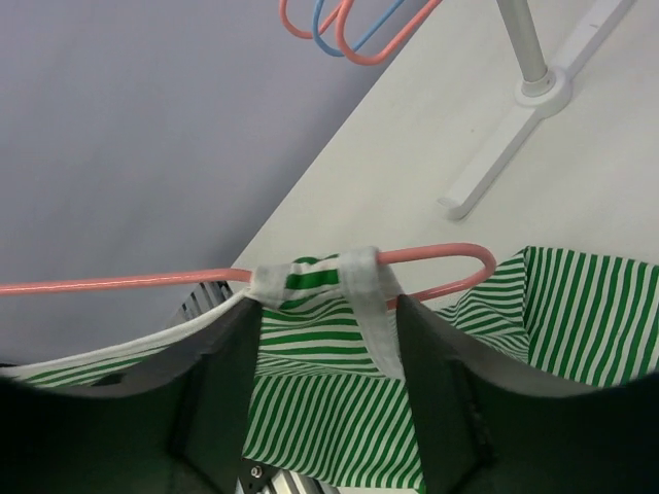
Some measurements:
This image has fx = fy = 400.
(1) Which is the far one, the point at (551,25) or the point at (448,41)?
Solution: point at (448,41)
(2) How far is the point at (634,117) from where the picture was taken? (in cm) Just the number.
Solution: 40.6
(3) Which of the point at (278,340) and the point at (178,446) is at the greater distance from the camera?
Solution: point at (278,340)
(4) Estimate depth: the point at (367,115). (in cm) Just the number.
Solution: 68.3
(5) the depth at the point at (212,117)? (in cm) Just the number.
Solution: 64.6
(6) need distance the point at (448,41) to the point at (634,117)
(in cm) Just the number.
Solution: 32.1
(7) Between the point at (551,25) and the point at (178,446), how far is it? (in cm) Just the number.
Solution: 63.3
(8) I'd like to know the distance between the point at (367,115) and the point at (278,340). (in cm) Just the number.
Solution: 57.6
